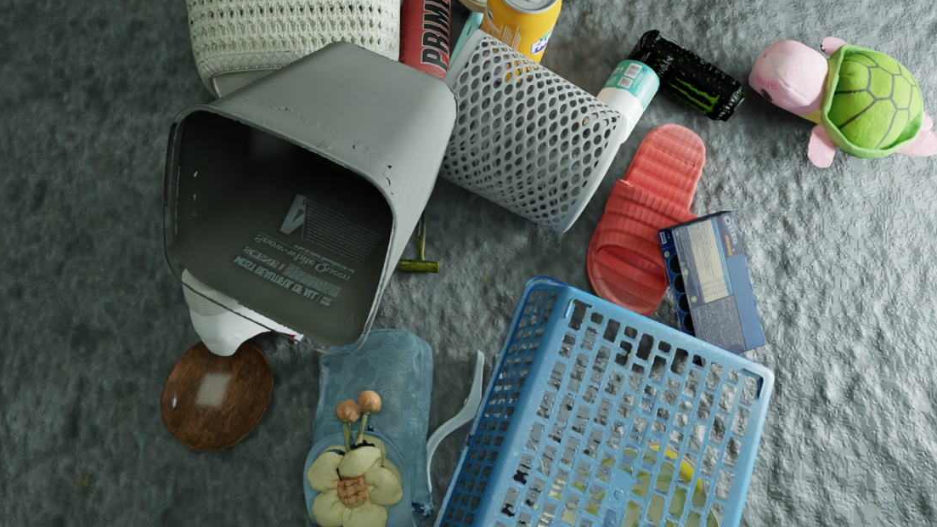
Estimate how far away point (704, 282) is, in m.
0.807
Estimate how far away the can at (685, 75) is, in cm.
92.4
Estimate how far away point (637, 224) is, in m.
0.832
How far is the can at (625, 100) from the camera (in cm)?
90.4
